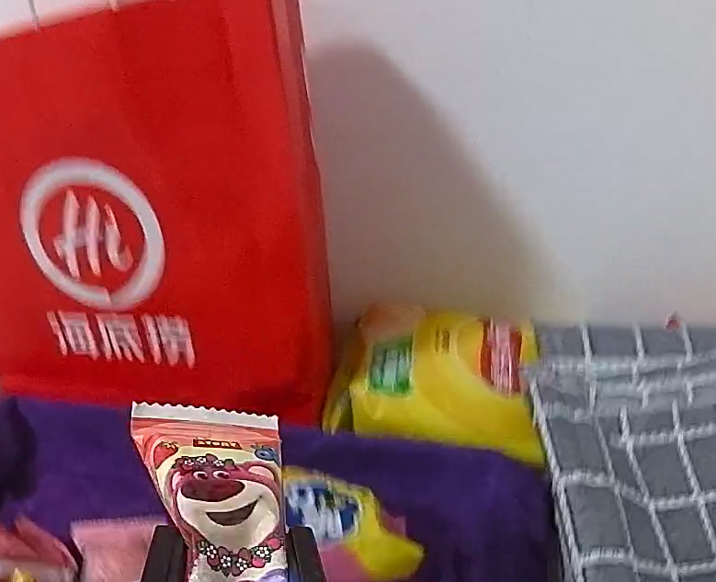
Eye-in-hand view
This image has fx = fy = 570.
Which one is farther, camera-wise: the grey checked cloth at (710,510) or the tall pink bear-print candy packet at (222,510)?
the grey checked cloth
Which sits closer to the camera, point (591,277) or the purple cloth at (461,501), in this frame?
the purple cloth at (461,501)
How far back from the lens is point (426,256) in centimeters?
40.5 cm
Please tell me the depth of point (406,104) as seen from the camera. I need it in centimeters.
35.4 cm
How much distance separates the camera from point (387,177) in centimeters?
37.9 cm
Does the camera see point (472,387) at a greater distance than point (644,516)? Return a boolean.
true
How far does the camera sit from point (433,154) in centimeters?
36.9 cm
